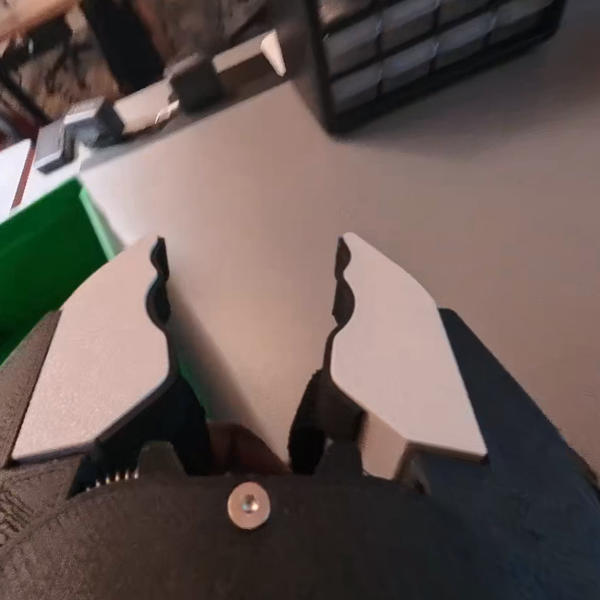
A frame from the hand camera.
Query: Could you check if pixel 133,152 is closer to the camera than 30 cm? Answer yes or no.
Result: No
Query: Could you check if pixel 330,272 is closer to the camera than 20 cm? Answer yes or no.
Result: No
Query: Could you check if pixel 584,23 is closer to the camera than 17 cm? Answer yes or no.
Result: No
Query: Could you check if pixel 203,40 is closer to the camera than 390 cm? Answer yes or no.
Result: Yes
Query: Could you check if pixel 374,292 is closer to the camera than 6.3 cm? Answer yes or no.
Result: No
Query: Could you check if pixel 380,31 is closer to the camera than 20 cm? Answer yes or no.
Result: No
